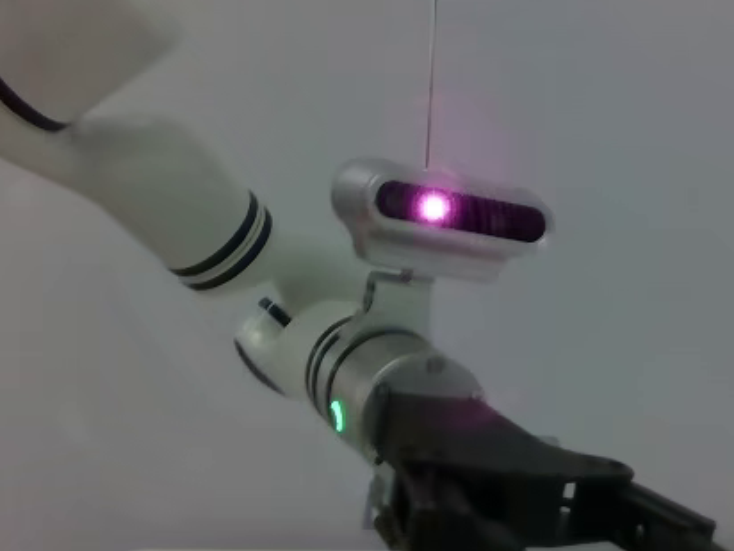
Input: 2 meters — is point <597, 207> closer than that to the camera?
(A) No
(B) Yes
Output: (B) Yes
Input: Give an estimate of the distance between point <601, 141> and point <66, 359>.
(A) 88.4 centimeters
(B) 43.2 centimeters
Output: (B) 43.2 centimeters
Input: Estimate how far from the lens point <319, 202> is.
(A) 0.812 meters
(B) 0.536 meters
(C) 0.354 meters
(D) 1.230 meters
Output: (A) 0.812 meters
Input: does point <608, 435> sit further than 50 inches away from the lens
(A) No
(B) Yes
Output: (A) No
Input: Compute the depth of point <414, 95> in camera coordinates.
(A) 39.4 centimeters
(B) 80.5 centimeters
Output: (B) 80.5 centimeters
